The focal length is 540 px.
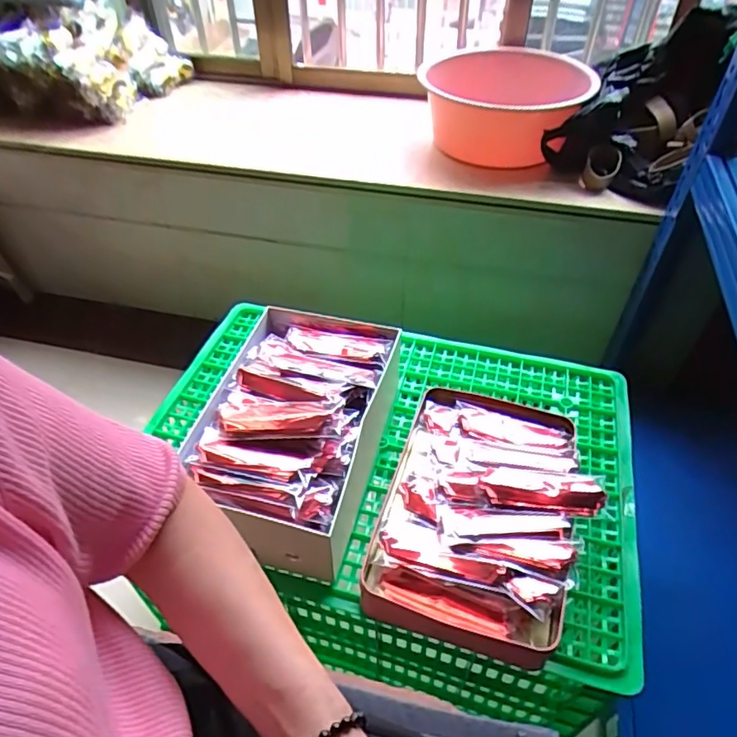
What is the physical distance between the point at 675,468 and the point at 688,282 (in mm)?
374

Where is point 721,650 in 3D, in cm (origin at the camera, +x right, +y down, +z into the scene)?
(56.6, 45.2, 86.1)

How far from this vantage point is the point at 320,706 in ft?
0.939

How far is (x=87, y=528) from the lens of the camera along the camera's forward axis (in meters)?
0.291

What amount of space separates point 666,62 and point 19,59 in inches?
57.41

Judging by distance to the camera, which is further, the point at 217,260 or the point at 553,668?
the point at 217,260

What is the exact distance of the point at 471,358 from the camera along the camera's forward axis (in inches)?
33.15

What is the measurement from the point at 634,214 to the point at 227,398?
799 millimetres

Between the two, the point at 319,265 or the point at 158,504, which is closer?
the point at 158,504

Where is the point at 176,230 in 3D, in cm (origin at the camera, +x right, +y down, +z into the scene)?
(-50.0, -36.0, 139.8)

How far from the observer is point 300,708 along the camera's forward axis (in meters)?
0.286

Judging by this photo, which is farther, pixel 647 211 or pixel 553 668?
pixel 647 211

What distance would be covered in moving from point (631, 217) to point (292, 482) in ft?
2.645

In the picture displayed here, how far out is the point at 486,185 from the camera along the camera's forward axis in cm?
115.0

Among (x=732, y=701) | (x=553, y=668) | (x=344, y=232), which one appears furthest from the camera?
(x=344, y=232)

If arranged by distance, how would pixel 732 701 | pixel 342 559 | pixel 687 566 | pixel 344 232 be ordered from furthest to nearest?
pixel 344 232 → pixel 687 566 → pixel 732 701 → pixel 342 559

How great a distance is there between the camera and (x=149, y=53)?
1.580 m

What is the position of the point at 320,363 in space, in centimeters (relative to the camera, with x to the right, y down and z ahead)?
(-6.4, -0.7, 70.8)

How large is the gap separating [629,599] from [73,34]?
1734 millimetres

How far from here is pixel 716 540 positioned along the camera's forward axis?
0.969 meters

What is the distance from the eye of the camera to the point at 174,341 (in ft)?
5.083

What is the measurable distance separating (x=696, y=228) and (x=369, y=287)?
668 mm

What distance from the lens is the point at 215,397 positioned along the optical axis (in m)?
0.671
